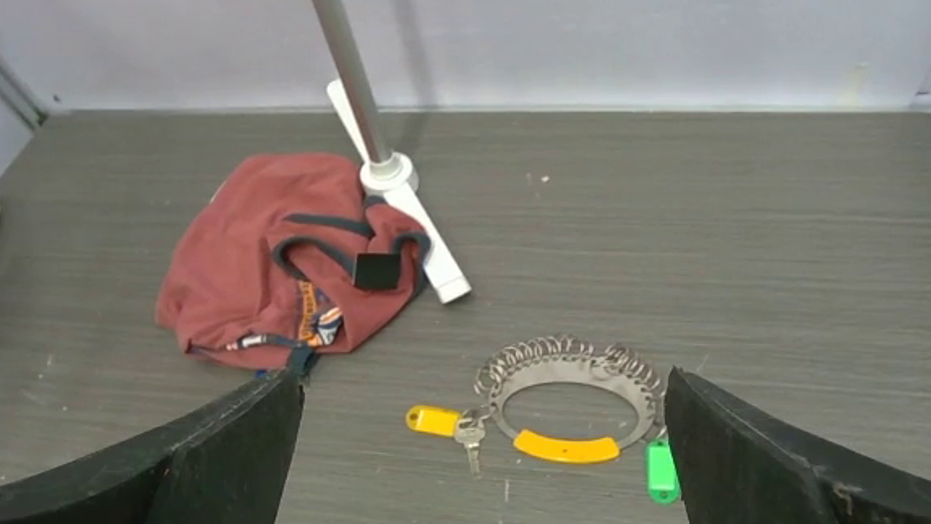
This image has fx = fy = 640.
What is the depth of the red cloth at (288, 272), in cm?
62.6
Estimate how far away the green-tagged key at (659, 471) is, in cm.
46.3
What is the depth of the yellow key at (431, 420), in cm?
55.4
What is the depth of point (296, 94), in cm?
79.9
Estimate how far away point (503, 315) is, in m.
0.57
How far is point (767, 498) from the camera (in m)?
0.10
